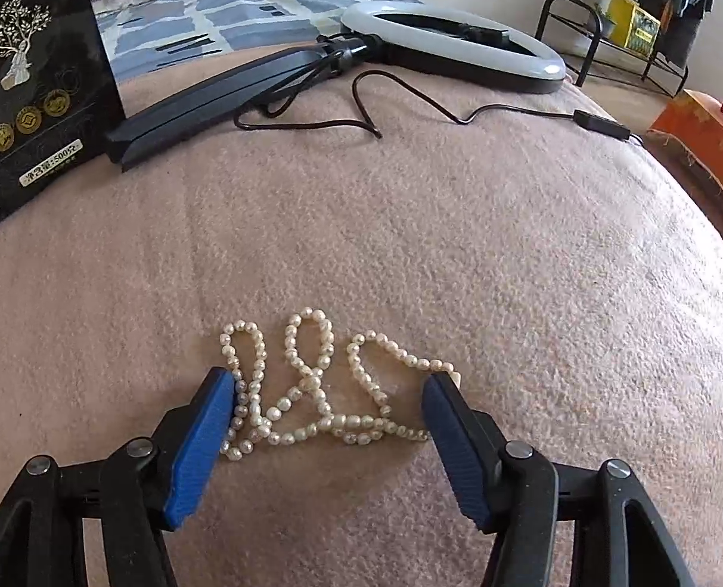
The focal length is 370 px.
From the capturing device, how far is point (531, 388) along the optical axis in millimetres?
125

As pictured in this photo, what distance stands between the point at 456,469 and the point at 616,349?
108 millimetres

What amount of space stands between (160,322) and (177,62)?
31.6 centimetres

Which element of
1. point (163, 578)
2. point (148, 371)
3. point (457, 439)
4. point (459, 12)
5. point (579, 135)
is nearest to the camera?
point (163, 578)

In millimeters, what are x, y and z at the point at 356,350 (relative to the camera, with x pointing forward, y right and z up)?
(125, -1, -19)

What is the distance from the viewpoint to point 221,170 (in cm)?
17.3

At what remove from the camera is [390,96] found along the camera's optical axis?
0.762ft

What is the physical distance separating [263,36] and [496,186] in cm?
32.9

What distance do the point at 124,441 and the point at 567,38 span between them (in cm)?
236.6

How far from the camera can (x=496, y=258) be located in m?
0.158

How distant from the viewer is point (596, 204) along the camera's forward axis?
0.636 ft

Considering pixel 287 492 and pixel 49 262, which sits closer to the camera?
pixel 287 492

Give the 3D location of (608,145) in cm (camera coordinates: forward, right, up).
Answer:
(24.8, 21.9, 12.4)

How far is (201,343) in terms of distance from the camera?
0.398 ft

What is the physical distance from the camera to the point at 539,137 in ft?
0.750

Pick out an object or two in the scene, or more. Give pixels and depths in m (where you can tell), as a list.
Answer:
- black cord (467, 120)
- bed (443, 240): 0.160 m

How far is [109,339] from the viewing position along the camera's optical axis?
4.57 inches

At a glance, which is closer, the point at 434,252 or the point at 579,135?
the point at 434,252
